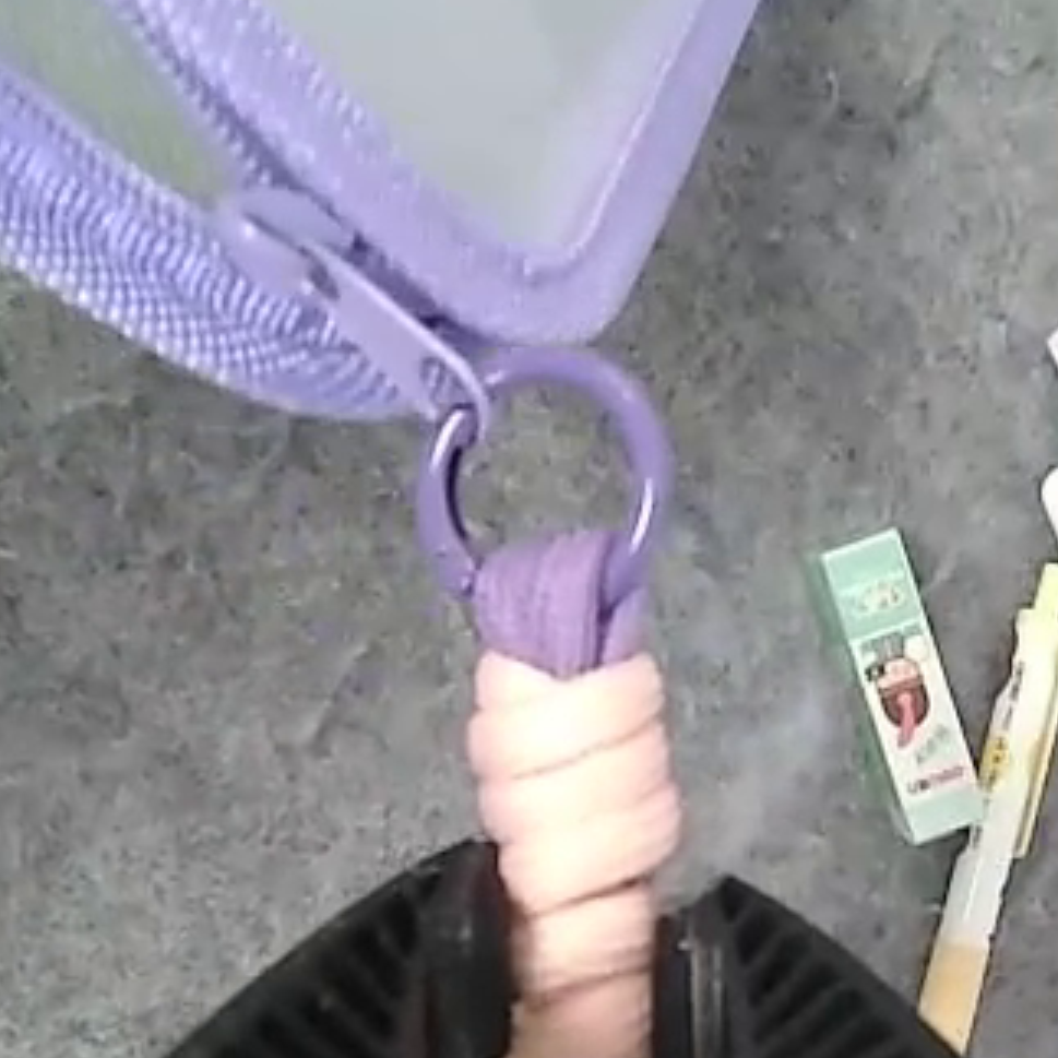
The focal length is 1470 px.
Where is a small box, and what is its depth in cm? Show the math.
Position in the image: (869, 597)
Edges: (854, 544), (943, 832)
Size in pixels = sqrt((943 - 854)^2 + (832 - 544)^2) = 301 px
Real size: about 5.9 cm
Depth = focal length * real size / size in pixels = 1470 * 5.9 / 301 = 28.8 cm
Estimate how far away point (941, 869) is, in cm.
29.8
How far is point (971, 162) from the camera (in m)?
0.296
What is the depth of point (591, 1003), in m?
0.128
